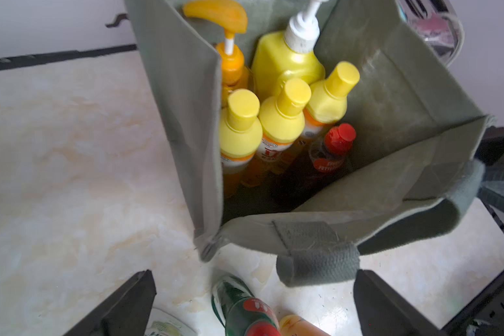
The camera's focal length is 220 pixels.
The strap handle at (318, 261): nearer than 0.02 meters to the end effector's fingertips?
1. Yes
2. No
2
Side of the packed bottles at (281, 119) with respect to the end effector: left or right?
1. left
2. right
2
What distance along the pointing axis separates the jaws from the packed bottles at (281, 119)?
1. 0.16 meters
2. 0.34 meters
1
